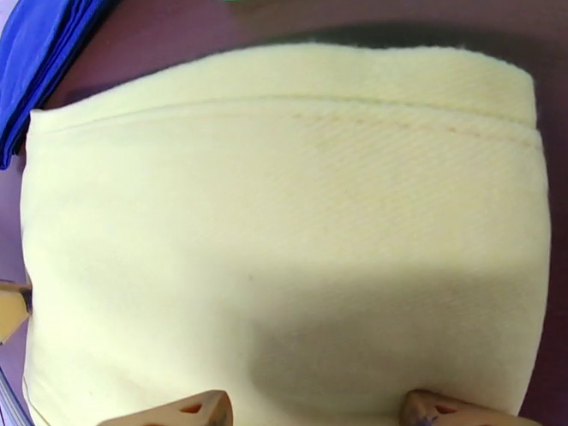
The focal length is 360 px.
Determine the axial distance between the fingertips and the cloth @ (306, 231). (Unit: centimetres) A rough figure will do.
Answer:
Around 3 centimetres
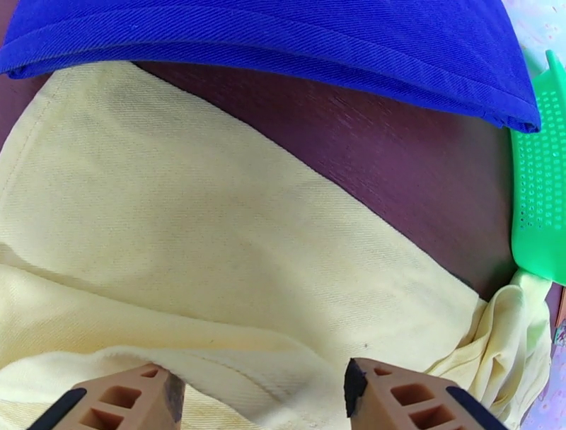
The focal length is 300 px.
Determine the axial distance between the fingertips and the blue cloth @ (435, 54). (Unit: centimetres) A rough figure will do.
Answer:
Around 9 centimetres
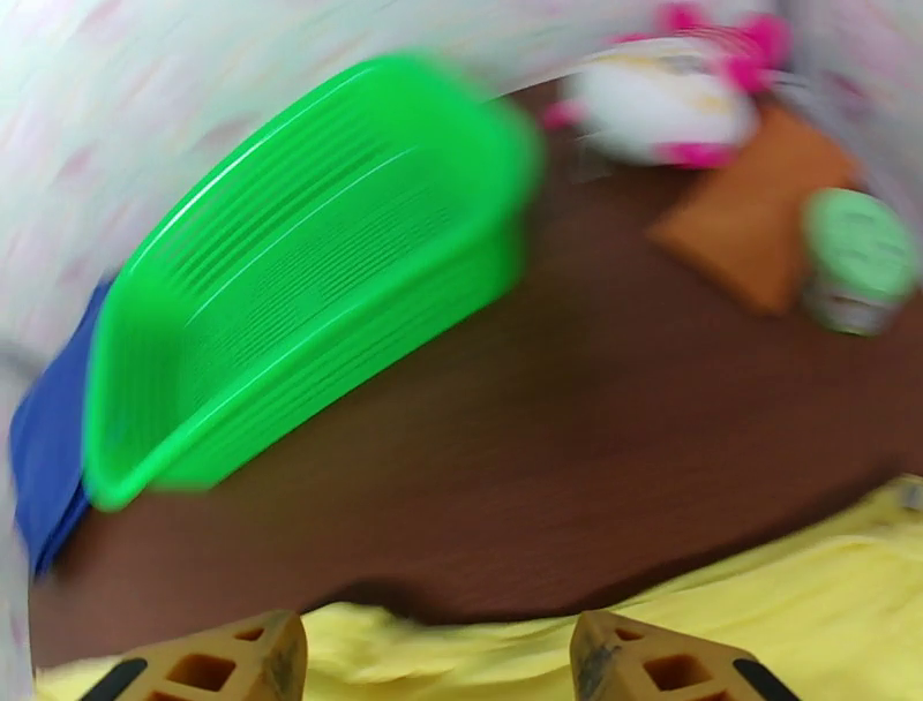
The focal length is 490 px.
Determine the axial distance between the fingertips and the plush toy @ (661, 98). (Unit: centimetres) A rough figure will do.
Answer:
Around 22 centimetres
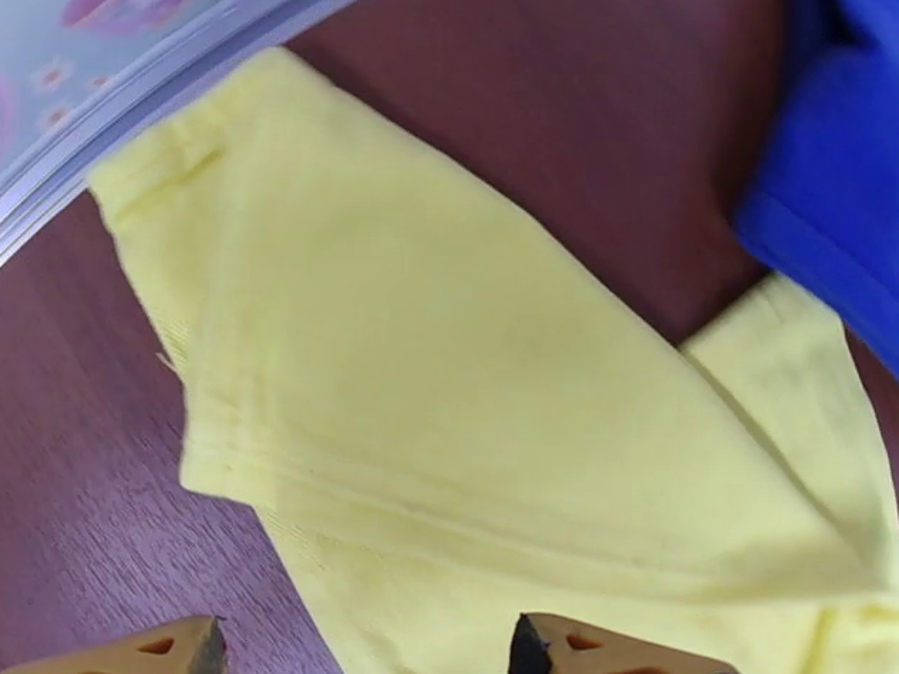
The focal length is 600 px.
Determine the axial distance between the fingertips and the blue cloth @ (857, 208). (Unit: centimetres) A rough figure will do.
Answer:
Around 8 centimetres
